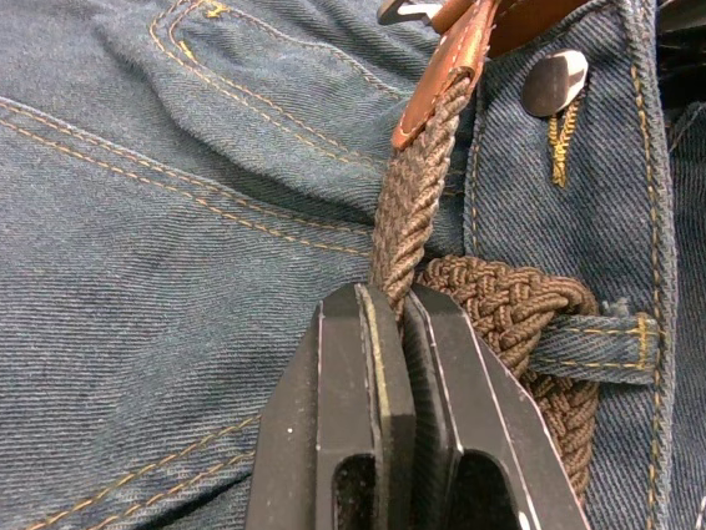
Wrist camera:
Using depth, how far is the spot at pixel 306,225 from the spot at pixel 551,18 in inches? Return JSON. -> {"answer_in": 3.1}
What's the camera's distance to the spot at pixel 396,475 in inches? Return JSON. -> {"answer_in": 2.4}
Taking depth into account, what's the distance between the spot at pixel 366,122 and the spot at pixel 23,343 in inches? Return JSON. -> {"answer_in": 4.1}
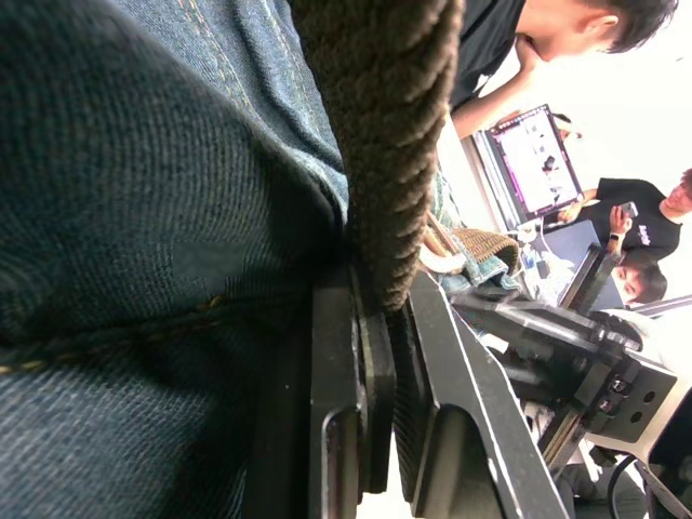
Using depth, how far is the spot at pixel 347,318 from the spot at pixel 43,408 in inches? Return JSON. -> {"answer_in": 1.7}
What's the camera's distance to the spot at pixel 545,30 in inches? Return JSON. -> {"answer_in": 35.1}
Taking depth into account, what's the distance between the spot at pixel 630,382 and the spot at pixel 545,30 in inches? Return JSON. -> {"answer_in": 37.4}
